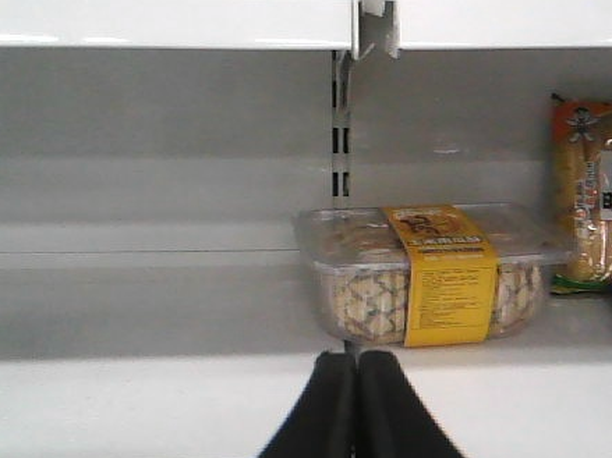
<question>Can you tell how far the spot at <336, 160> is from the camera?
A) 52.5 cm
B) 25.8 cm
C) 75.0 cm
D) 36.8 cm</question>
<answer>C)</answer>
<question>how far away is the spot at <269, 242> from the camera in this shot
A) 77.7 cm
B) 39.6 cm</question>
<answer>A)</answer>
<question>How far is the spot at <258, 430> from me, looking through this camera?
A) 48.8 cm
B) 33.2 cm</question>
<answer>A)</answer>
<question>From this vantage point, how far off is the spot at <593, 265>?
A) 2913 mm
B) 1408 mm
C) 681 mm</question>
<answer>C)</answer>
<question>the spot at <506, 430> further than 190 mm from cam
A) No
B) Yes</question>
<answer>B)</answer>
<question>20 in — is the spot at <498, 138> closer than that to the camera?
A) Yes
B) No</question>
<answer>B)</answer>
